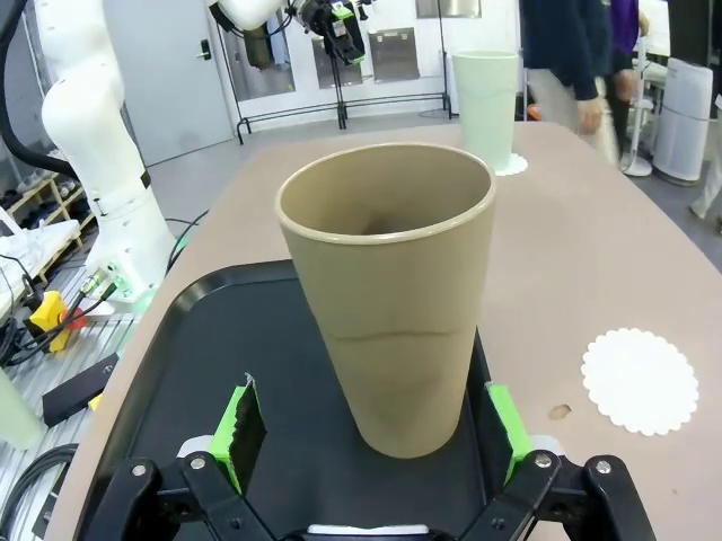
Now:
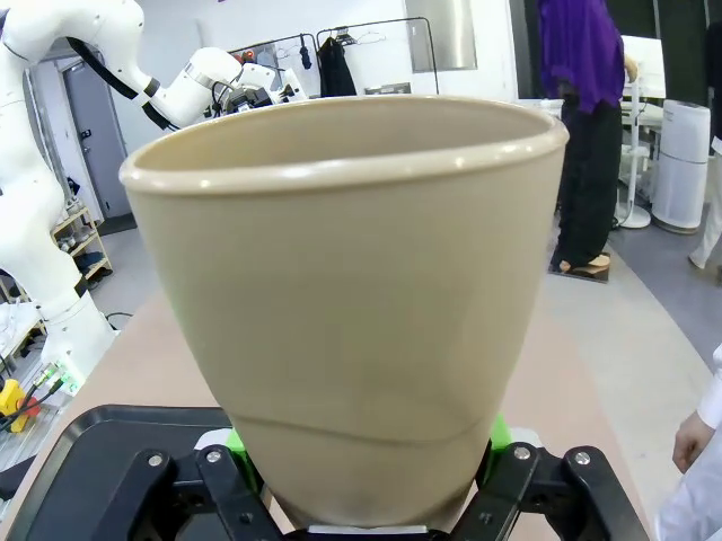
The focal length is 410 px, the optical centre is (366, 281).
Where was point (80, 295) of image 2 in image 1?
[146, 187]
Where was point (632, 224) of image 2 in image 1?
[634, 172]
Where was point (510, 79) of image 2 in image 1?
[513, 28]
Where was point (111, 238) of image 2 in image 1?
hidden
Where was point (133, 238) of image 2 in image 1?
hidden
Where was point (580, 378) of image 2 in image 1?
[680, 234]
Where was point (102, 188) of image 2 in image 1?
hidden
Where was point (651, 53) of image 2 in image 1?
[658, 12]
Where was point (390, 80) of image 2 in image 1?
[395, 24]
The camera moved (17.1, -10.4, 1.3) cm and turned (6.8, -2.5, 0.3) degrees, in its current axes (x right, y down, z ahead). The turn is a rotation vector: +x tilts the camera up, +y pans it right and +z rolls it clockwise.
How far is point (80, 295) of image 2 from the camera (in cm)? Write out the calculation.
Match in image 1: (146, 187)
Lens distortion: too large to triangulate
Estimated depth ~ 60.1 cm
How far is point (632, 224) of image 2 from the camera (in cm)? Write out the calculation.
Match in image 1: (634, 172)
Lens distortion: too large to triangulate
Estimated depth ~ 225.3 cm
